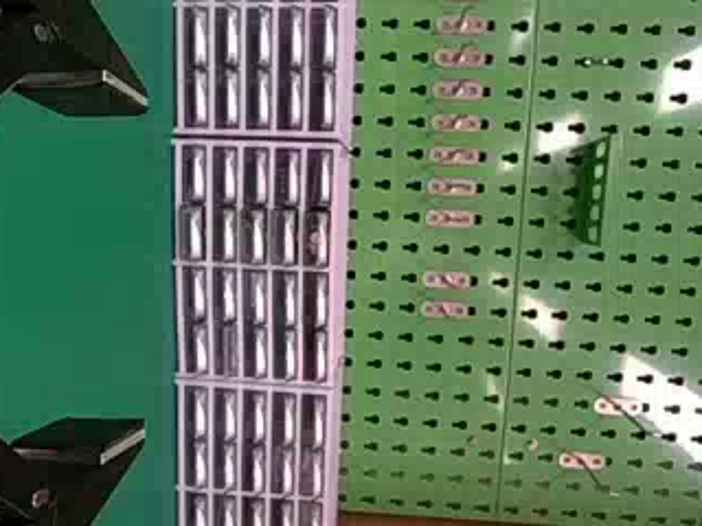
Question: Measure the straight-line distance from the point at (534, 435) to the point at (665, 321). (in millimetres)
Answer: Best guess: 284 mm.

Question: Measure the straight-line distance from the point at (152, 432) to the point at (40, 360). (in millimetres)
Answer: Best guess: 224 mm.

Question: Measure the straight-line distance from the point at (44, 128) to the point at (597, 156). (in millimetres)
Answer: Best guess: 709 mm.

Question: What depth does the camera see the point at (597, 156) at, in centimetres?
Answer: Approximately 70.7 cm.

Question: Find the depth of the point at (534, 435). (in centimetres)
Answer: Its depth is about 78.6 cm.

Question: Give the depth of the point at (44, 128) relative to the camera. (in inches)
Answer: I'd estimate 17.3 in.

